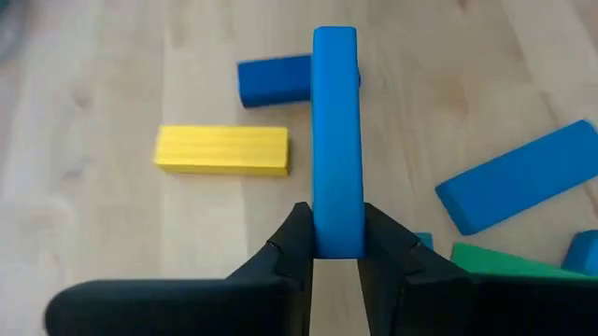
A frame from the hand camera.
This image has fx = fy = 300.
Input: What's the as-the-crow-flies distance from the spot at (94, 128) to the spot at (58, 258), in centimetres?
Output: 7.7
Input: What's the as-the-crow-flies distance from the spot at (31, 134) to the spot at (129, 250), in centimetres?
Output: 10.2
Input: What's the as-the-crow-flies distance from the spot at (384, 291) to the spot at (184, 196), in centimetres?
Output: 13.3
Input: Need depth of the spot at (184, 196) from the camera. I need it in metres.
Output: 0.170
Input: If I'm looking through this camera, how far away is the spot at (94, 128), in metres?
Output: 0.185
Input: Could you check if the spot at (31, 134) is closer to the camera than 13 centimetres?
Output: No.
